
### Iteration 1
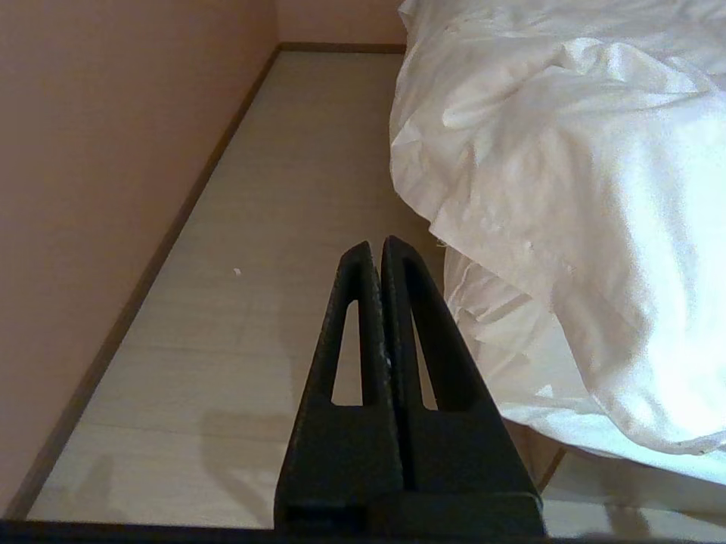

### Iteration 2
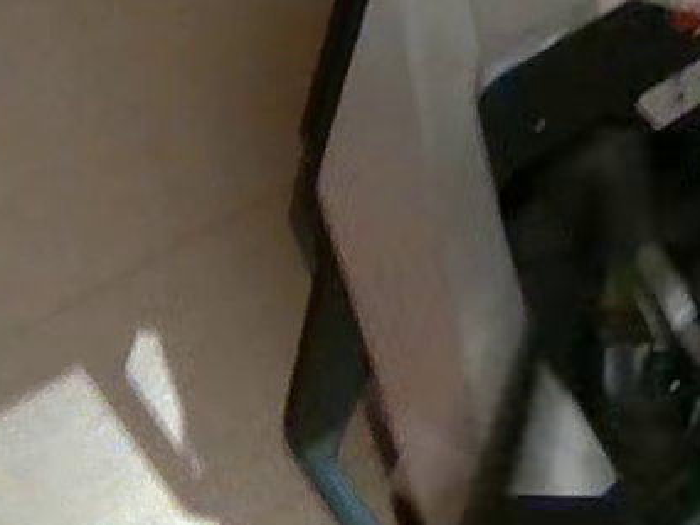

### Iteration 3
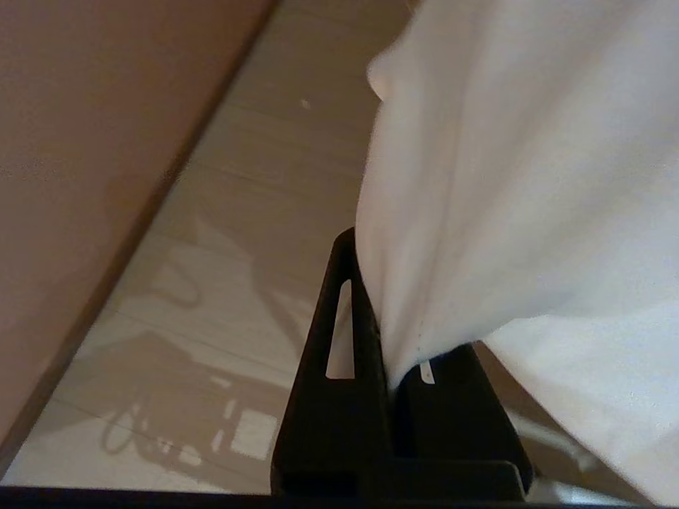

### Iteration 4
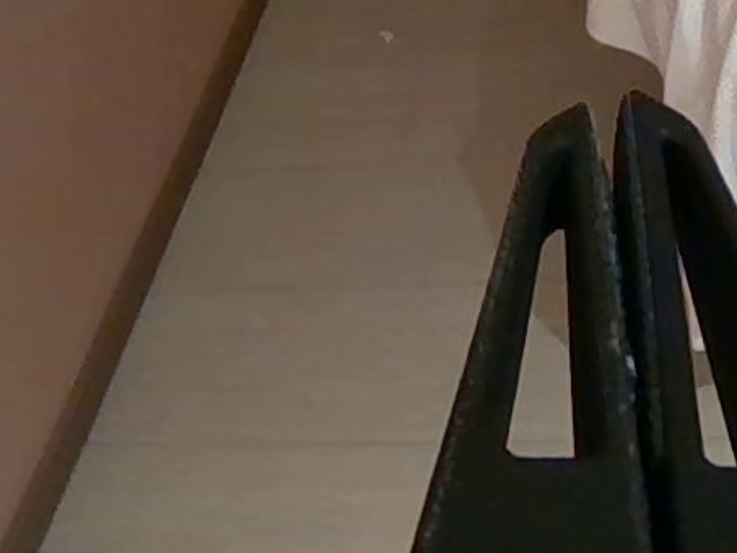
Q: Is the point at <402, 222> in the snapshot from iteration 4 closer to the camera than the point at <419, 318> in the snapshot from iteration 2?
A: nope
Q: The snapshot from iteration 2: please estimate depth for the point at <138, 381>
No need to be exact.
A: 775 mm
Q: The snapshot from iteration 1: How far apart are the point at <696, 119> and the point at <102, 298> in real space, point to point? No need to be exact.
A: 1016 mm
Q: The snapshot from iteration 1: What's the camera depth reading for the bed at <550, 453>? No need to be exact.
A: 768 mm
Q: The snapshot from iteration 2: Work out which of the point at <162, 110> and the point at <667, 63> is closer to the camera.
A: the point at <667, 63>
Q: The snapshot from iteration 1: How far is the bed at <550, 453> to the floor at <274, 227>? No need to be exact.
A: 881 mm
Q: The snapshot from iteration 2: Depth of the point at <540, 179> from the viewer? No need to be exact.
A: 569 mm
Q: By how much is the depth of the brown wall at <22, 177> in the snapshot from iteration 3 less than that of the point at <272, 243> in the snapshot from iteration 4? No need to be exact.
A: 561 mm
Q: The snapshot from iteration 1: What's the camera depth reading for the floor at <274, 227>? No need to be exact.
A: 1343 mm
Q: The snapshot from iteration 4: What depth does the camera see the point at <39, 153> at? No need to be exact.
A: 1067 mm
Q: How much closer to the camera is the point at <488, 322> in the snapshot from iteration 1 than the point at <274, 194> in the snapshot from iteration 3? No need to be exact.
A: 566 mm
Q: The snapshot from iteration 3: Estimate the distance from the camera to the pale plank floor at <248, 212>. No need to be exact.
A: 1026 mm
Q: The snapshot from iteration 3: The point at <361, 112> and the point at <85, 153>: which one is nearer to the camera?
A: the point at <85, 153>
